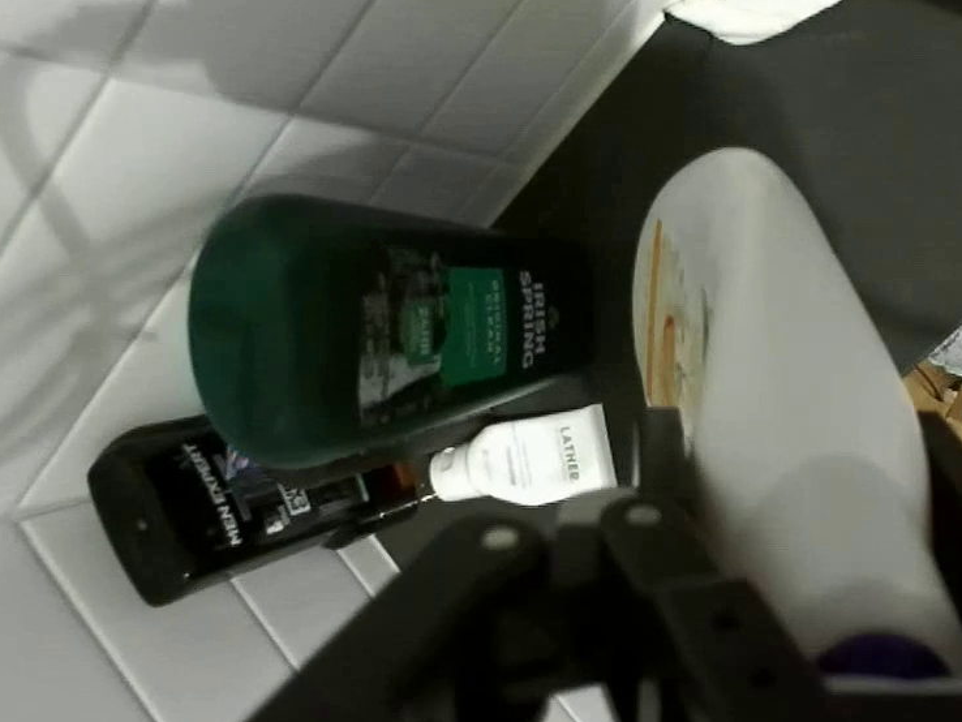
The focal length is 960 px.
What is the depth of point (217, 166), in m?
0.333
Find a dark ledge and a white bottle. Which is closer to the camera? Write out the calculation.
Dark ledge: at (948, 127), depth ≈ 42.5 cm
White bottle: at (785, 284), depth ≈ 16.9 cm
Depths: 16.9 < 42.5
Closer to the camera: white bottle
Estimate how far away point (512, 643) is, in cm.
11.4
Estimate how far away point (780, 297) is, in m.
0.166
